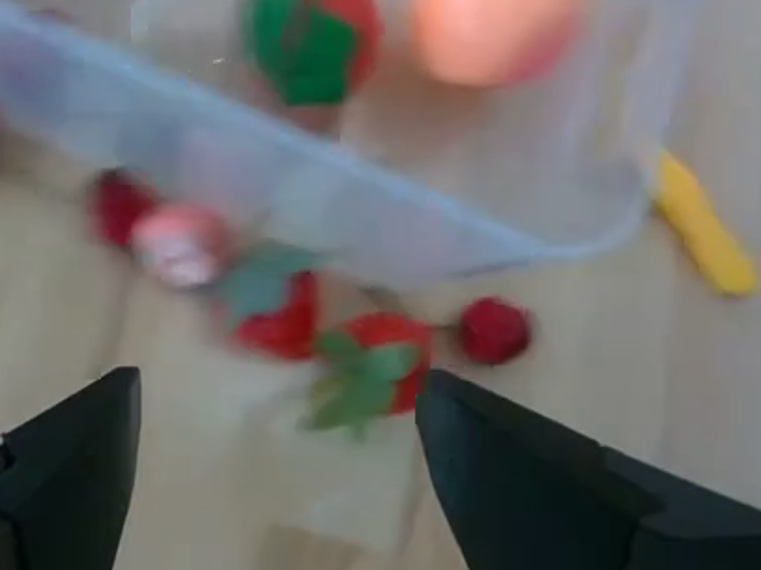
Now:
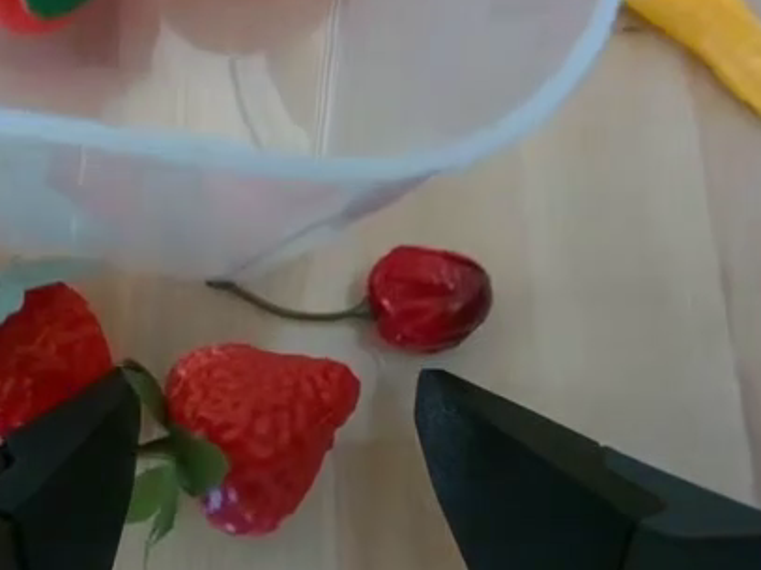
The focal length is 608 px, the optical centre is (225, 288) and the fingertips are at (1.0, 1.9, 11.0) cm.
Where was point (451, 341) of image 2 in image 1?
[503, 360]
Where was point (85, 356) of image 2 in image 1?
[312, 311]
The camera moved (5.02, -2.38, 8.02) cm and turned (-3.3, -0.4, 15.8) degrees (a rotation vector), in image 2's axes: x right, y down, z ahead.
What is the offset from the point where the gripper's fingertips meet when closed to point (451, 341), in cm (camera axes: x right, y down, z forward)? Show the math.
Match in image 1: (503, 360)
Lens distortion: small
With the camera's turn undone = (503, 360) rotated by (3.3, 0.4, -15.8) degrees = (512, 246)
Disparity in y = 246 - 341 = -95 px
Pixels from centre = 246 - 288 = -42 px
Depth = (focal length * move down - pixels from centre * move ahead) / disparity = (608 * (-2.38) - (-42) * 8.02) / (-95) = (-1447.04 - (-336.84)) / (-95) = -1110.2 / (-95) = 11.7 cm
Right of the camera = (x - centre x) * depth / focal length = (451 - 225) * 11.7 / 608 = 4.3 cm
Down from the camera = (y - centre y) * depth / focal length = (341 - 288) * 11.7 / 608 = 1.0 cm
From the fingertips = (right, down, depth) - fingertips = (4.3, 1.0, 11.7) - (1.0, 1.9, 11.0) = (3.3, -0.9, 0.7) cm
Would the fingertips close on that exact spot? maybe
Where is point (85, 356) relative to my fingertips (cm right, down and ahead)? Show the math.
Match in image 1: (312, 311)
Lens distortion: small
With the camera's turn undone = (312, 311) rotated by (3.3, 0.4, -15.8) degrees = (315, 251)
Disparity in x = 315 - 85 = 230 px
Pixels from centre = 315 - 225 = 90 px
Depth = (focal length * move right - pixels from centre * move ahead) / disparity = (608 * 5.02 - 90 * 8.02) / 230 = (3052.16 - 721.8) / 230 = 2330.36 / 230 = 10.1 cm
Right of the camera = (x - centre x) * depth / focal length = (85 - 225) * 10.1 / 608 = -2.3 cm
Down from the camera = (y - centre y) * depth / focal length = (356 - 288) * 10.1 / 608 = 1.1 cm
From the fingertips = (right, down, depth) - fingertips = (-2.3, 1.1, 10.1) - (1.0, 1.9, 11.0) = (-3.3, -0.8, -0.9) cm
Would the fingertips close on that exact spot? maybe
